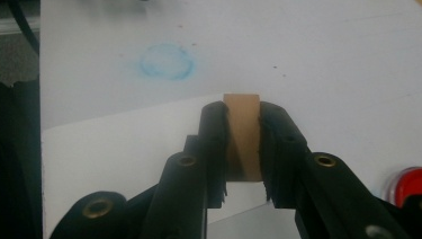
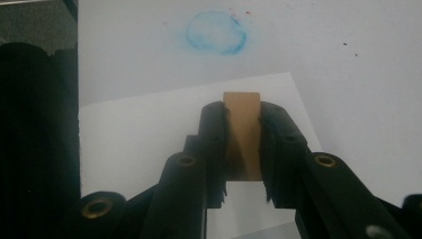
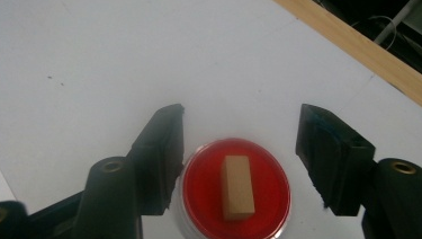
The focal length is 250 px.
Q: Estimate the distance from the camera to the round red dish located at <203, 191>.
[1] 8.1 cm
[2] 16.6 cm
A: 2
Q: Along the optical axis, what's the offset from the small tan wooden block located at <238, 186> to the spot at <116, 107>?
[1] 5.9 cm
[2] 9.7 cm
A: 1
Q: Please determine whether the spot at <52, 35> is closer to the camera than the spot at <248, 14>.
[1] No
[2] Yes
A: 2
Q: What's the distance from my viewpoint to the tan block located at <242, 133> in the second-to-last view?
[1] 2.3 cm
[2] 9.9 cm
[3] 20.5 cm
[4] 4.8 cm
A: 2
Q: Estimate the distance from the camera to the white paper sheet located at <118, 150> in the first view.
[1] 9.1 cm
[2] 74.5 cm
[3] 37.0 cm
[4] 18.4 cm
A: 4
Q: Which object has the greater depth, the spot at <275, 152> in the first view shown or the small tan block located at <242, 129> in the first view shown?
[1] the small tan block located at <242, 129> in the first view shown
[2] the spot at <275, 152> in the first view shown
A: 1
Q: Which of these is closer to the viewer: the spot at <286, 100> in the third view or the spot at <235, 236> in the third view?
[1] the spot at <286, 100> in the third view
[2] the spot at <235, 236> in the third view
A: 2
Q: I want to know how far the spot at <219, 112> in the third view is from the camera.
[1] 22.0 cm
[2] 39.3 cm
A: 1
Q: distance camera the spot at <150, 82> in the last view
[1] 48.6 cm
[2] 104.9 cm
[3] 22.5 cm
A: 3
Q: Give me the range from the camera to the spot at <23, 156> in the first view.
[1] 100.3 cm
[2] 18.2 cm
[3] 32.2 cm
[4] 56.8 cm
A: 2
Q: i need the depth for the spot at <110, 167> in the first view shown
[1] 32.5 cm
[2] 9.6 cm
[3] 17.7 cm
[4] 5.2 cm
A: 3
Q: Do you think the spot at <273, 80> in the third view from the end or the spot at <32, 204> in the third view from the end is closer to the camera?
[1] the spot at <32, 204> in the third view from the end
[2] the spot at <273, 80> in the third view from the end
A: 1
